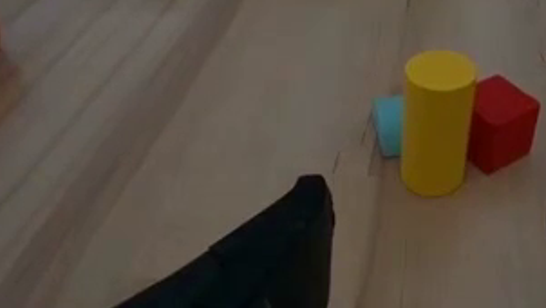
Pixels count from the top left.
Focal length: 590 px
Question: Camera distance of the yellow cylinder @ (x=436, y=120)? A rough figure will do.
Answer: Maybe 23 cm.

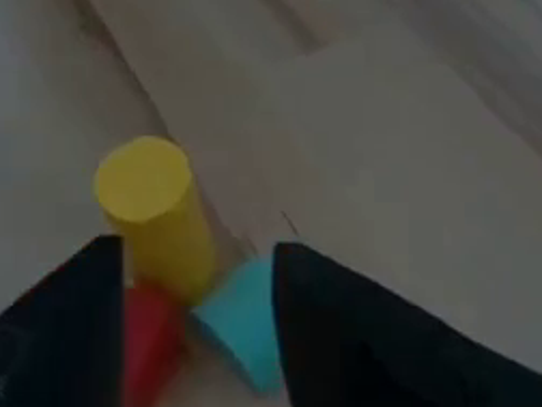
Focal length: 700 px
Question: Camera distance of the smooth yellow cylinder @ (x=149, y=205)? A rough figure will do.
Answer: Maybe 20 cm.

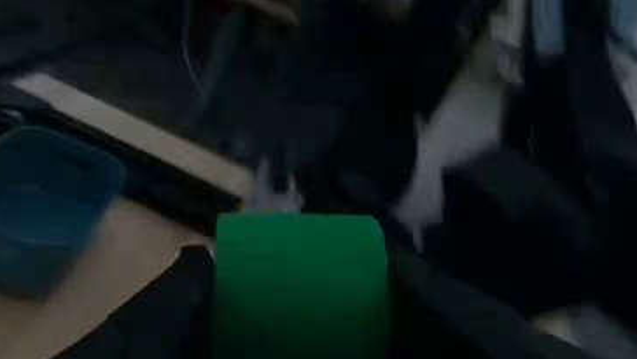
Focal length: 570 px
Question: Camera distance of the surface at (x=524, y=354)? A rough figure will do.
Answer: Maybe 7 cm.

